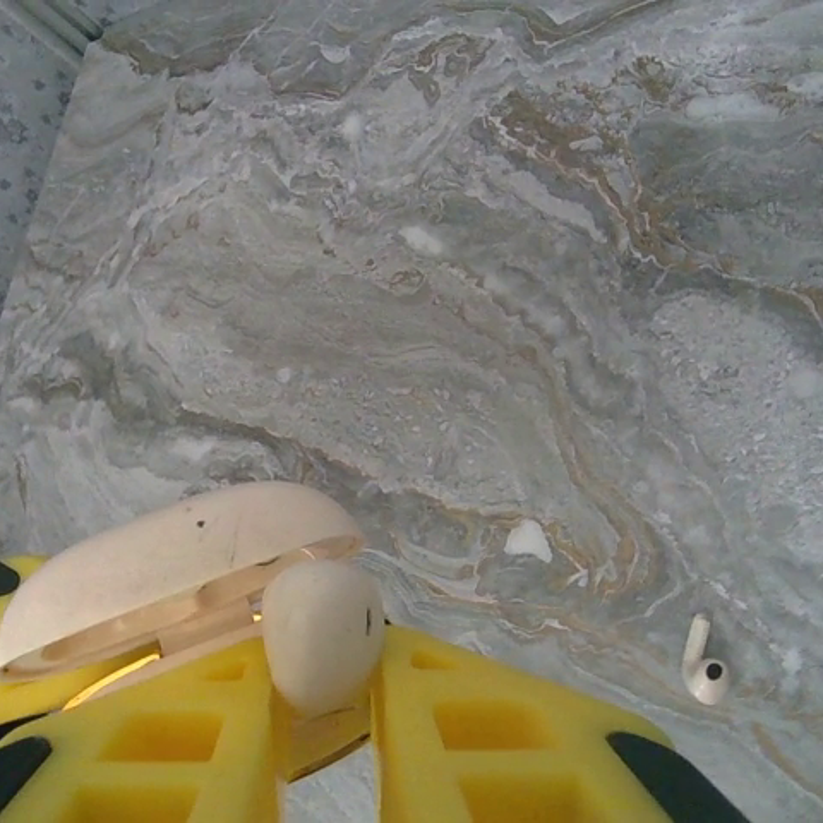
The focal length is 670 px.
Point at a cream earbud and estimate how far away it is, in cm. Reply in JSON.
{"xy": [321, 607], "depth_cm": 7.8}
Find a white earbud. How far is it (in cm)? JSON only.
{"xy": [705, 676], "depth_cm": 25.0}
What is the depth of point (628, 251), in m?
0.314
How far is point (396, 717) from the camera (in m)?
0.068
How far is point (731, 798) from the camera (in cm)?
24.1
